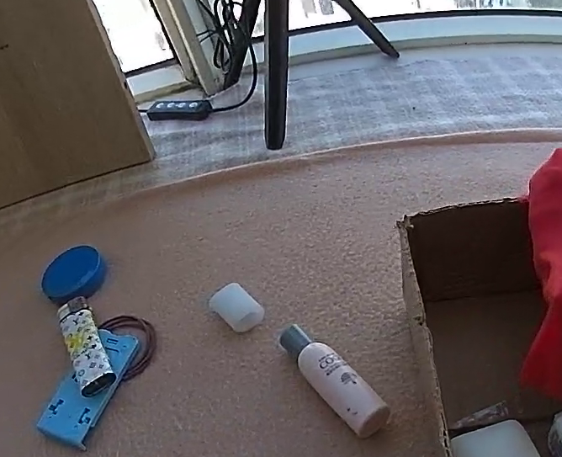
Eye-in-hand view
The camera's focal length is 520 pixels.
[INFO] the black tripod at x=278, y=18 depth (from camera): 40 centimeters
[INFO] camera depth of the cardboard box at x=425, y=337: 20 centimeters
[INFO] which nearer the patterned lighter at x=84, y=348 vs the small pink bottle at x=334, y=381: the small pink bottle
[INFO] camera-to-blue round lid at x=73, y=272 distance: 35 centimeters
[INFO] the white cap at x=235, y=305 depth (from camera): 30 centimeters
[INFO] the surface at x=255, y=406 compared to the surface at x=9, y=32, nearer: the surface at x=255, y=406
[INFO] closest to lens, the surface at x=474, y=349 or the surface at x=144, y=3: the surface at x=474, y=349
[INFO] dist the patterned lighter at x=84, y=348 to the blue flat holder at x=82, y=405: 4 centimeters
